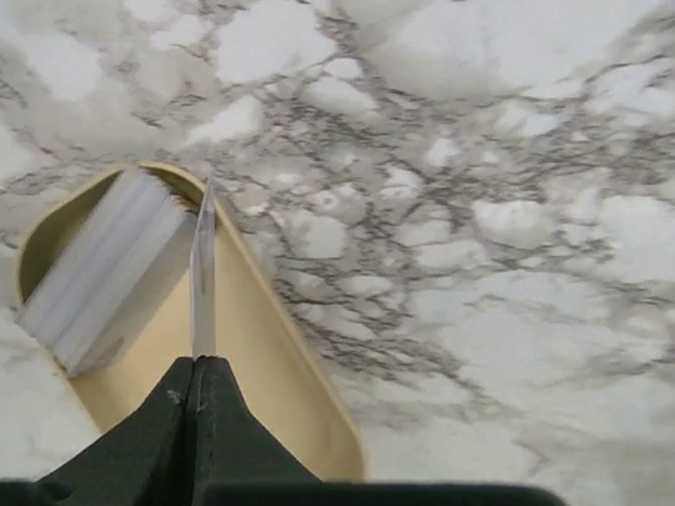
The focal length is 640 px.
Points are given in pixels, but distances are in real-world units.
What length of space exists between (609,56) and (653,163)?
0.054m

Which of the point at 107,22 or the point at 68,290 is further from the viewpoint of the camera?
the point at 107,22

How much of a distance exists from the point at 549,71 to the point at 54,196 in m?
0.246

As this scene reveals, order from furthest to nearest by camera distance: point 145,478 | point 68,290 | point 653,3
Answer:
point 653,3
point 68,290
point 145,478

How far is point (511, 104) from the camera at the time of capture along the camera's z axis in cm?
32.4

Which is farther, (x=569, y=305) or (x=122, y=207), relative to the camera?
(x=569, y=305)

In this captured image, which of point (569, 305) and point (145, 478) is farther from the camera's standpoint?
point (569, 305)

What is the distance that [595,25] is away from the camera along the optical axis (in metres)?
0.326

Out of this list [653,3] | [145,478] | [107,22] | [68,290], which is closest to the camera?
[145,478]

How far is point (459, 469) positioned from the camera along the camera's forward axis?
0.329 meters

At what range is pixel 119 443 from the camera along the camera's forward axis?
3.40 inches

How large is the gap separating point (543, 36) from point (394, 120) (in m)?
0.078

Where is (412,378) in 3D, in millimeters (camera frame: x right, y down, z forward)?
(36, 62, 325)

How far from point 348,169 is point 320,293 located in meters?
0.062

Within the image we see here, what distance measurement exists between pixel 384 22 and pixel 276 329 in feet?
0.509

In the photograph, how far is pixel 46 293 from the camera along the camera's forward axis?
0.821 ft

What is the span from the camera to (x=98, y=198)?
0.884ft

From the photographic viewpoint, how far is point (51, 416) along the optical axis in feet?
1.018

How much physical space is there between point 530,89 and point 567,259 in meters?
0.082

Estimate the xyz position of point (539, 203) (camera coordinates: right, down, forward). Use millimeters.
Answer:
(94, -23, 327)

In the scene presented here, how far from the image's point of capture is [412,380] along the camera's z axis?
1.066 ft

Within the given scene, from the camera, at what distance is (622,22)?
0.327 m

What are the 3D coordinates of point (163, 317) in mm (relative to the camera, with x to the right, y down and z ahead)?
(-88, 32, 313)
